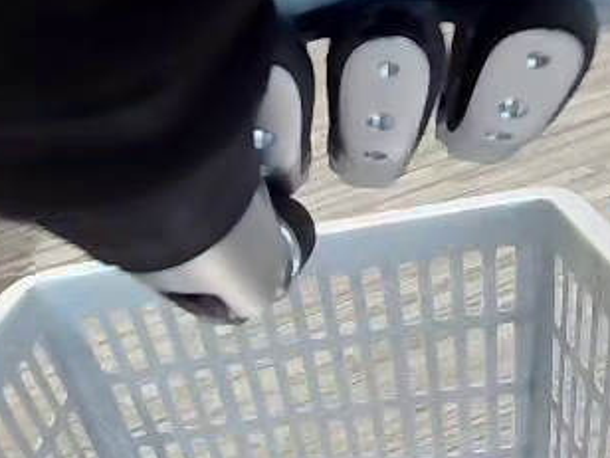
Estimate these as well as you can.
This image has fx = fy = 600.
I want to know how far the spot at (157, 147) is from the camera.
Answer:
Depth: 5.9 cm.
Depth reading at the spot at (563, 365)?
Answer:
Estimated at 26.6 cm.
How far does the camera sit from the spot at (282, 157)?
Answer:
It's about 9.2 cm away.
